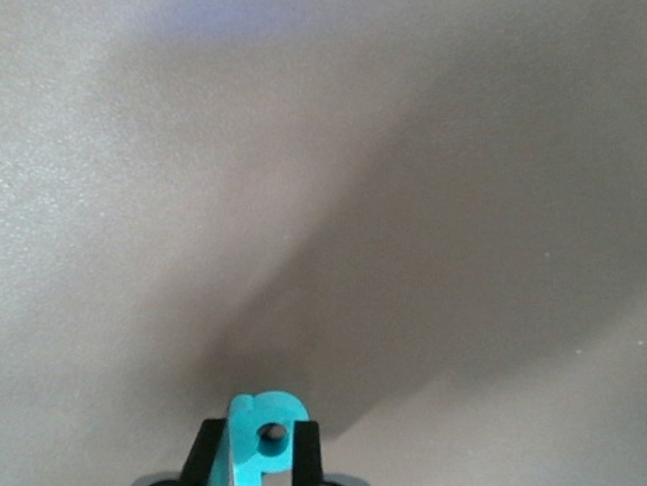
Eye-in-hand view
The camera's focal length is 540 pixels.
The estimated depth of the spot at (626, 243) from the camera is 16.9 cm.
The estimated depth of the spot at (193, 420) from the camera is 16.6 cm.
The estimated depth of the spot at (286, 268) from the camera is 15.7 cm.
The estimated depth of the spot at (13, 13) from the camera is 13.2 cm.
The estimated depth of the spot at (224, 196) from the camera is 15.0 cm.
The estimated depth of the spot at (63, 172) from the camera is 14.3 cm.
